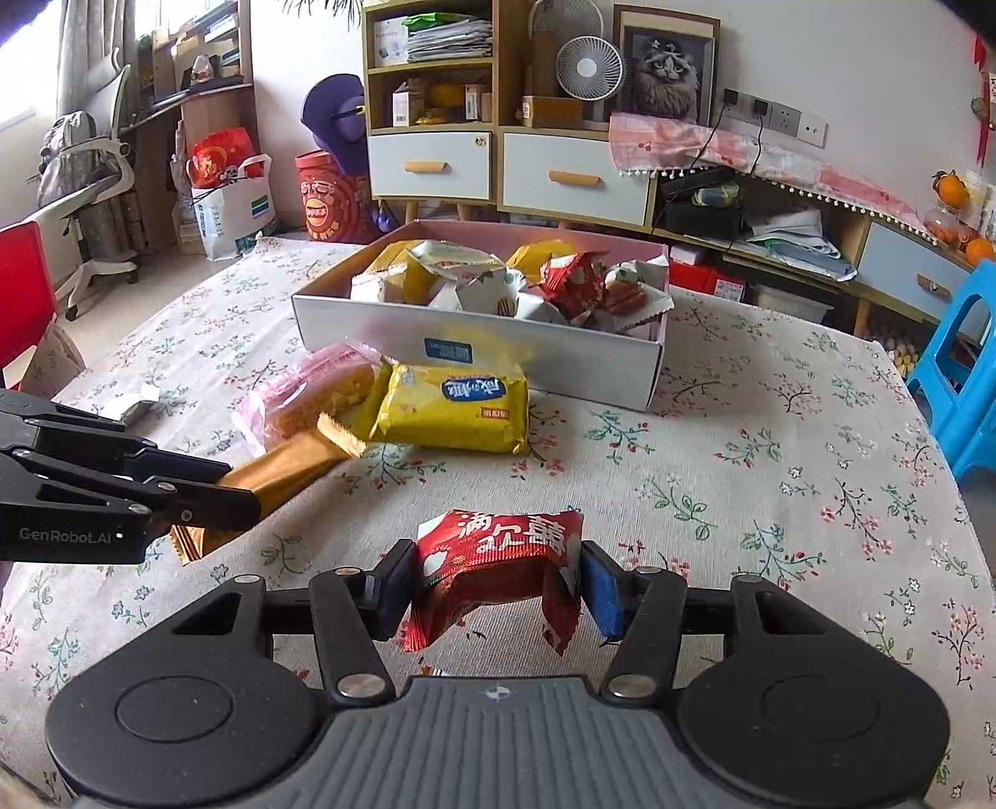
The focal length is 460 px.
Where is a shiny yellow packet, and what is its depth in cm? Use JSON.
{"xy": [454, 408], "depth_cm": 23.2}
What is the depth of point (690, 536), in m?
0.200
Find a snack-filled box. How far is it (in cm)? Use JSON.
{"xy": [610, 369], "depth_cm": 25.3}
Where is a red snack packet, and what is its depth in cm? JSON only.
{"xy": [475, 557], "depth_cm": 11.6}
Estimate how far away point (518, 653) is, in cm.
15.9
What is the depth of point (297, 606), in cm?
8.3
